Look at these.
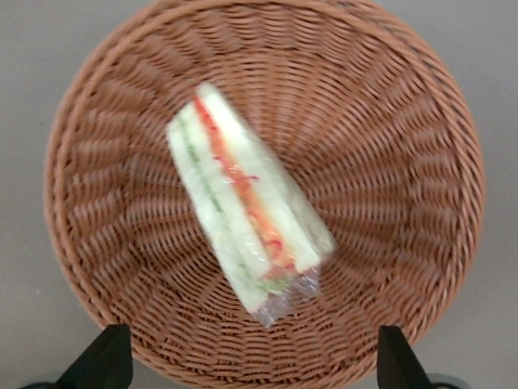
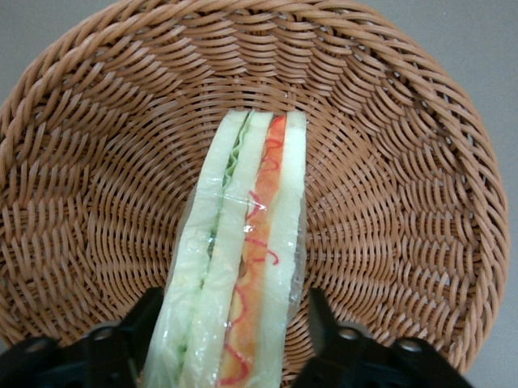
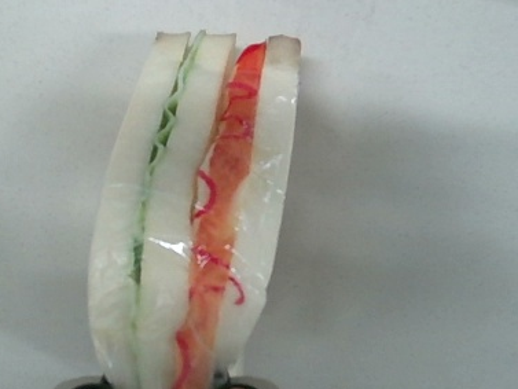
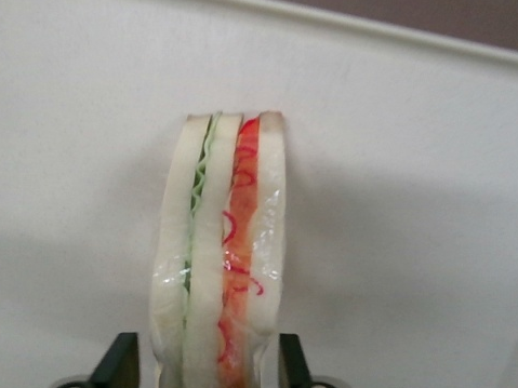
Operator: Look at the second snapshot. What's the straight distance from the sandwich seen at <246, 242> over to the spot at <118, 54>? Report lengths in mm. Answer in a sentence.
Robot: It comes to 118 millimetres.
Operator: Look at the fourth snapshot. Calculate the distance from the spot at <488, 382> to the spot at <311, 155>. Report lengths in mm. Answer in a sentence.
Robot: They're about 167 millimetres apart.
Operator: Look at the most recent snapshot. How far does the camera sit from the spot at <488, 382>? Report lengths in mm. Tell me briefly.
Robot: Around 237 millimetres.
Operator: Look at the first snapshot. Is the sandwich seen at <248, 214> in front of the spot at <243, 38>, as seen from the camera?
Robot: yes
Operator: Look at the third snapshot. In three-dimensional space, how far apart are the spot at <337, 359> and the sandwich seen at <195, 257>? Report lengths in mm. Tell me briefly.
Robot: approx 145 millimetres
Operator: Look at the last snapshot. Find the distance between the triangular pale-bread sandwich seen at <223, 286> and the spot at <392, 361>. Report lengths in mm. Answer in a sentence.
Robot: I'd say 137 millimetres.
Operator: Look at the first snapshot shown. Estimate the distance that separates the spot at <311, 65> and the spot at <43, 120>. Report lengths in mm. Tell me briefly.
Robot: roughly 206 millimetres
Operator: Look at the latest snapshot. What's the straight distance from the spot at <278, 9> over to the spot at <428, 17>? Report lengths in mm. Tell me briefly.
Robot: Roughly 67 millimetres in a straight line.
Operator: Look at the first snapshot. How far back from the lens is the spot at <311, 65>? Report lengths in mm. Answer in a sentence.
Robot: It's roughly 297 millimetres from the lens.
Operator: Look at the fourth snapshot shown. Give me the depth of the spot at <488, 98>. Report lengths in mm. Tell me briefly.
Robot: Approximately 202 millimetres.
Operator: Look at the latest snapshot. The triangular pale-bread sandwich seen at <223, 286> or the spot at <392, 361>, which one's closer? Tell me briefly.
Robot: Should be the triangular pale-bread sandwich seen at <223, 286>.
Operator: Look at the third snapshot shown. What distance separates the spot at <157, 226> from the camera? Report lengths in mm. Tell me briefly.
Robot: Around 130 millimetres.
